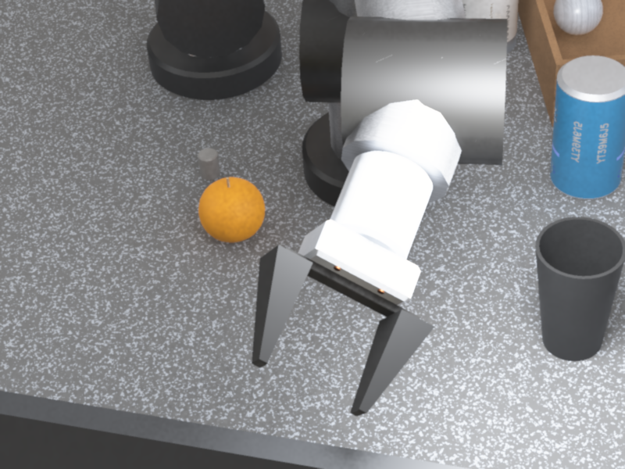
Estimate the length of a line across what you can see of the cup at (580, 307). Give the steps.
True span: about 12.1 cm
Edges: (580, 216), (580, 360)
Apparent span = 360 - 216 = 144 px
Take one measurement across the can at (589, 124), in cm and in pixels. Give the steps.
True span: about 13.2 cm
Edges: (584, 198), (594, 56)
Apparent span = sqrt((594 - 584)^2 + (198 - 56)^2) = 142 px
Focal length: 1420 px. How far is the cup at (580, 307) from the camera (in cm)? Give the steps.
Distance from the camera = focal length * true span / apparent span = 1420 * 12.1 / 144 = 119.3 cm
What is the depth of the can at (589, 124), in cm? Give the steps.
Distance from the camera = focal length * true span / apparent span = 1420 * 13.2 / 142 = 132.0 cm
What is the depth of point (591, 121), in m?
1.252
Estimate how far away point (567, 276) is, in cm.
109.8
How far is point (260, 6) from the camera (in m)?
1.406
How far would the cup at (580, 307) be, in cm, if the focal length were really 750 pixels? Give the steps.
Distance from the camera = focal length * true span / apparent span = 750 * 12.1 / 144 = 63.0 cm
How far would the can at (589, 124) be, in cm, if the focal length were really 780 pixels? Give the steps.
Distance from the camera = focal length * true span / apparent span = 780 * 13.2 / 142 = 72.5 cm
